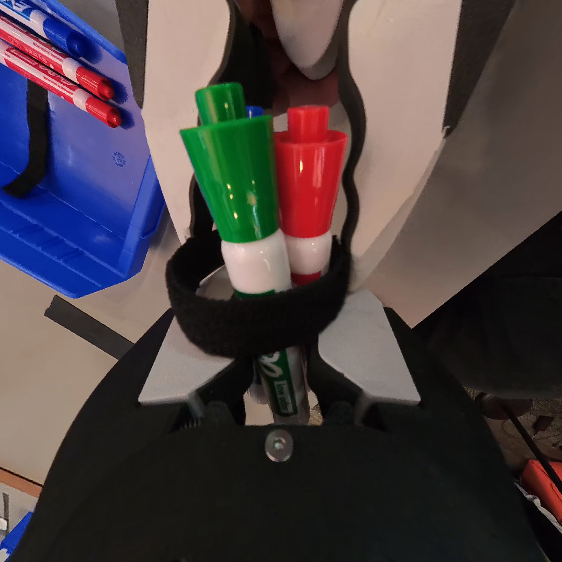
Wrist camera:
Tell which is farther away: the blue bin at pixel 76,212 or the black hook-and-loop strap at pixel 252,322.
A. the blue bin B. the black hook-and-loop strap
A.

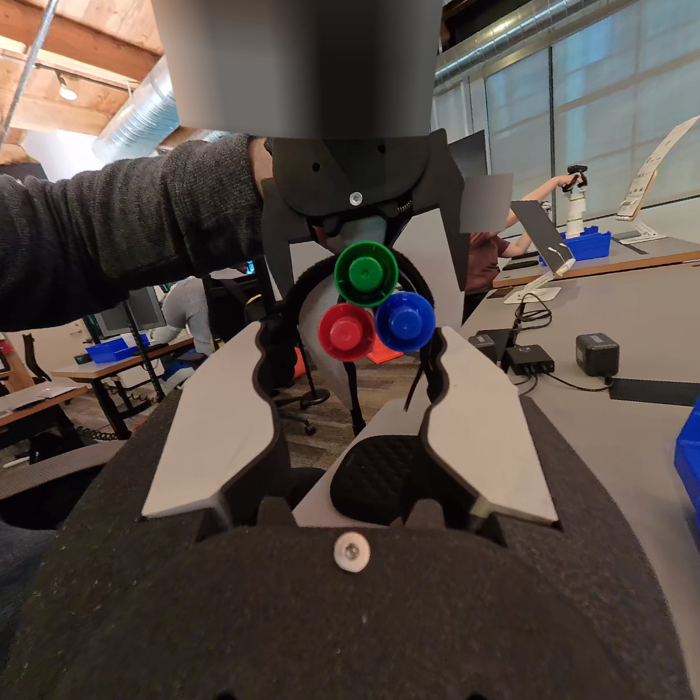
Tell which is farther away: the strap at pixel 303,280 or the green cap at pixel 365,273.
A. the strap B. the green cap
A.

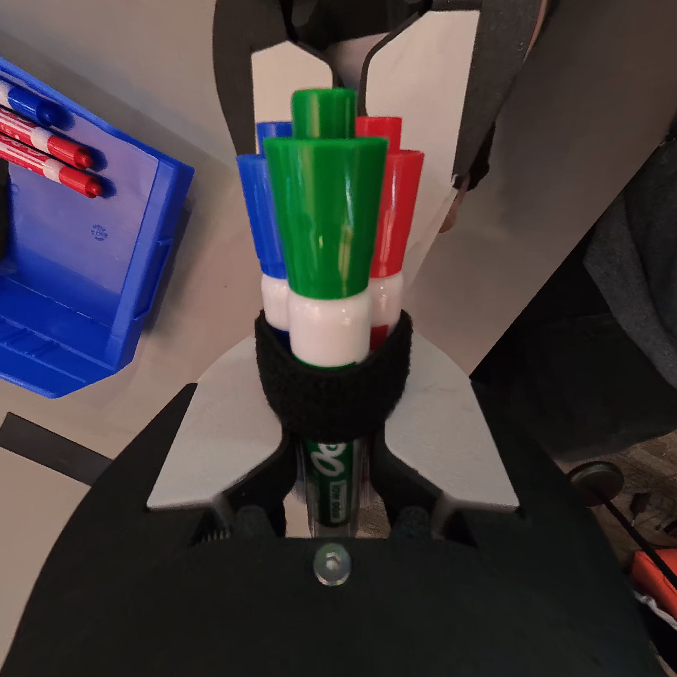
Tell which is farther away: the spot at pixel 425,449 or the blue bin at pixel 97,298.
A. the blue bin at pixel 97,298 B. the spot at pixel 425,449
A.

